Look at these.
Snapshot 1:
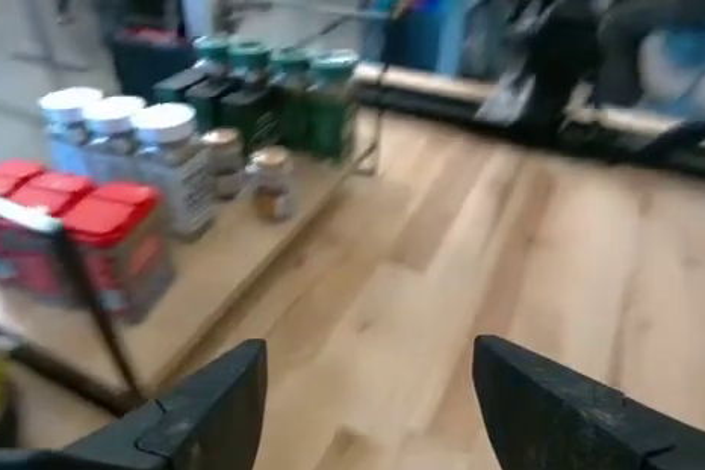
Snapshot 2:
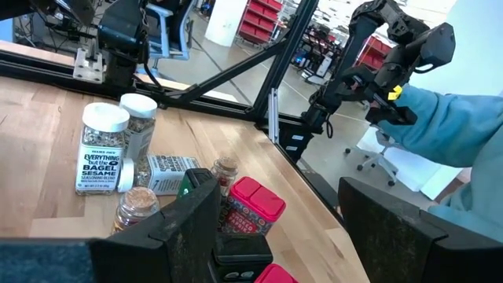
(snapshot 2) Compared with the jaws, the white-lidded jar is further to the left in the image.
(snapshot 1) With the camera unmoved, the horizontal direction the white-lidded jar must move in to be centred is right.
